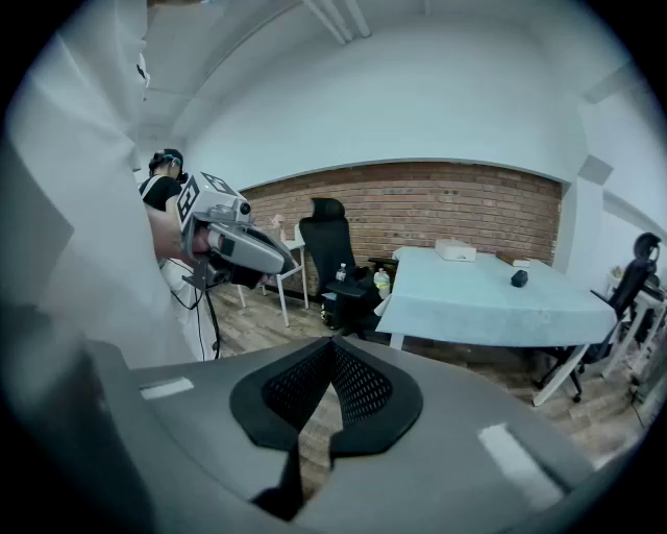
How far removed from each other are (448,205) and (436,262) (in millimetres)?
579

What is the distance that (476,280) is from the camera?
1.859ft

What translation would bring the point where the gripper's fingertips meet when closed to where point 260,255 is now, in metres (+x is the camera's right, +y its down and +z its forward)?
(-0.075, -0.060, 0.056)

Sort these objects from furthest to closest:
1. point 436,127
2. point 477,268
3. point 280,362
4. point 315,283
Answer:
point 315,283, point 436,127, point 477,268, point 280,362

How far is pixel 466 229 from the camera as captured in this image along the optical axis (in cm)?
102.7

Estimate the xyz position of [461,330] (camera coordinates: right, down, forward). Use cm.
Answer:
(44.7, 24.4, 44.7)

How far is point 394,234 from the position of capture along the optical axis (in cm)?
126.7

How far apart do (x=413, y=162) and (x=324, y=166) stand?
28.48 inches

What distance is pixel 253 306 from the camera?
162.5 cm

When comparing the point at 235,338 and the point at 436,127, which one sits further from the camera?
the point at 235,338

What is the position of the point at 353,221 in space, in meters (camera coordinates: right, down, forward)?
(0.165, -0.357, 1.375)

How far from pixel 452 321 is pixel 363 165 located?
1.280 m

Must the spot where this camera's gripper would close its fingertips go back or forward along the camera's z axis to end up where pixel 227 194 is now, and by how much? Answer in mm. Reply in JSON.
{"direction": "forward", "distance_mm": 84}

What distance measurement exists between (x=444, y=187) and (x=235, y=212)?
1.374 m

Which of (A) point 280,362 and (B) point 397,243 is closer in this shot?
(A) point 280,362

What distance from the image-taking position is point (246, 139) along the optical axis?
1.429 m

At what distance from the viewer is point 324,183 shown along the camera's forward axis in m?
1.379

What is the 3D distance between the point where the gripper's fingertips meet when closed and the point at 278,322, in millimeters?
1483

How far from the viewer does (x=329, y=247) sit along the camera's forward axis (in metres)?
1.087

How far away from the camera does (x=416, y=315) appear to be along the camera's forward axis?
49.9 centimetres

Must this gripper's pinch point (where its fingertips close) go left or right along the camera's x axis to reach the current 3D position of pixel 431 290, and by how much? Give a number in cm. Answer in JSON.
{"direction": "right", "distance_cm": 35.6}

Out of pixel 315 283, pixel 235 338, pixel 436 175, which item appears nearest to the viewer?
pixel 436 175

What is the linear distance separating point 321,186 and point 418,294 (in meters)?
1.292

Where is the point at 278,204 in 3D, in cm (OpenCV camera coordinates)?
(-63.0, -63.2, 164.7)

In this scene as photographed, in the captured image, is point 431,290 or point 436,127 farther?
point 436,127

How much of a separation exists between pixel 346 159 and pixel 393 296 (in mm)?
1128

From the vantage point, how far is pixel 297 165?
130.5cm
